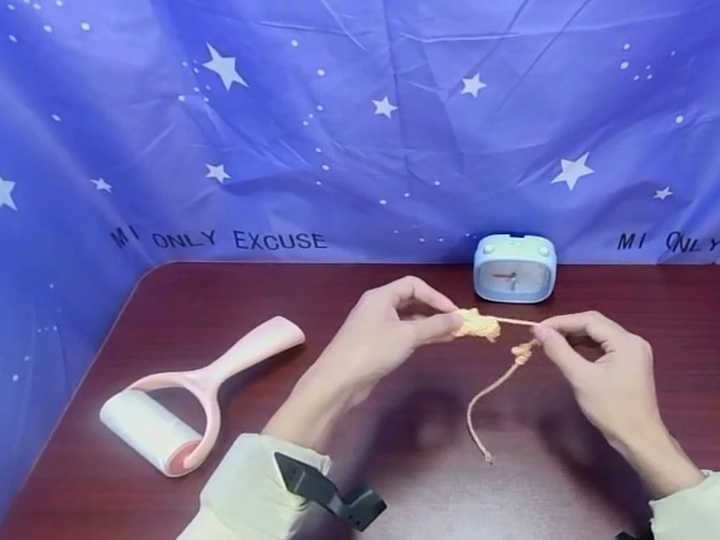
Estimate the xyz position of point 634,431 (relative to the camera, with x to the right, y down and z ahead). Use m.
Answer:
(0.194, 0.127, 0.364)

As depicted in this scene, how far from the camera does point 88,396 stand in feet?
2.055

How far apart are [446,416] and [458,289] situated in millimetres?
227

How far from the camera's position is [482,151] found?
1.774 ft

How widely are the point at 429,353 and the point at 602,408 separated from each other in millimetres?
243

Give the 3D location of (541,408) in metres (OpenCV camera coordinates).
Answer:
(0.181, 0.154, 0.535)

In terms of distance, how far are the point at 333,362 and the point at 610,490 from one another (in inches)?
11.63

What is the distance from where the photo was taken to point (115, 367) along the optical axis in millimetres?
652

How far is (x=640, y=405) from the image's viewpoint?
1.208ft

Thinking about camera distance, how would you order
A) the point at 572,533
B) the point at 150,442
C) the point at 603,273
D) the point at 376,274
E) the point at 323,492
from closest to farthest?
the point at 323,492 < the point at 572,533 < the point at 150,442 < the point at 603,273 < the point at 376,274

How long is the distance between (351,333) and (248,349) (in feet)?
0.709

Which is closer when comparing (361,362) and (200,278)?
(361,362)

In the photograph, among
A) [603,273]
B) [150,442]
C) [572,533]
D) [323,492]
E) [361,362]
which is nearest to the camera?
[323,492]

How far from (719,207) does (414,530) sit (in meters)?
0.505

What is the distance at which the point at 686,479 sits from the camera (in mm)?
341

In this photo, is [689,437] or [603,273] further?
[603,273]

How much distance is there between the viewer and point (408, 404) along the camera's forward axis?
1.828ft

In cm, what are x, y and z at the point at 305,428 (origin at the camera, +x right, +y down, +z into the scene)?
(-3.7, 11.7, 37.8)

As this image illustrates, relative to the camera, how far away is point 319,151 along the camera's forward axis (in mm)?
582

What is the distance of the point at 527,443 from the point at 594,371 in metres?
0.162

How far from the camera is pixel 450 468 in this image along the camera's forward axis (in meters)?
0.502

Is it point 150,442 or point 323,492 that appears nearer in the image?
point 323,492

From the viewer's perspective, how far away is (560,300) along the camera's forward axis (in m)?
0.650
